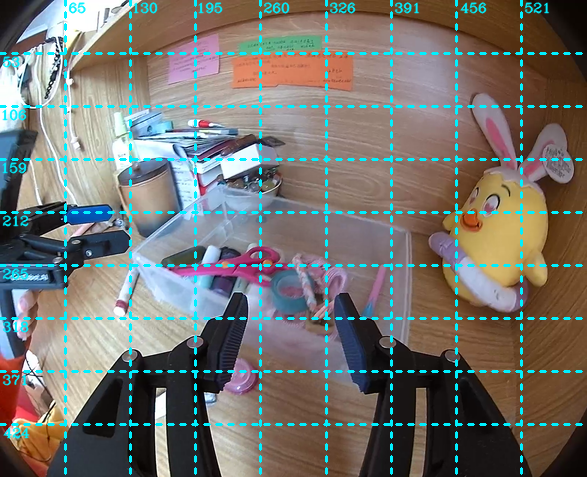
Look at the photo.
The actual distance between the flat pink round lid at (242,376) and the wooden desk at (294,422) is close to 60 mm.
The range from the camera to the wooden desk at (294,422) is 146 mm.
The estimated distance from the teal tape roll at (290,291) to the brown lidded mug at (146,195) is 254 mm.
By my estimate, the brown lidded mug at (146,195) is 282 mm from the camera.
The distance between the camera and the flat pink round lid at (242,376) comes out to 167 mm.
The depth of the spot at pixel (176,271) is 202 mm.
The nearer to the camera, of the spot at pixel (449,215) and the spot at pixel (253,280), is the spot at pixel (253,280).
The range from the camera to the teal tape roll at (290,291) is 195 mm.
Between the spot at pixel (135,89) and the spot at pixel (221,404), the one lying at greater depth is the spot at pixel (135,89).
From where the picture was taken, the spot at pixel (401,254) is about 220 mm away.
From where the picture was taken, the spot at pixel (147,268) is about 186 mm away.
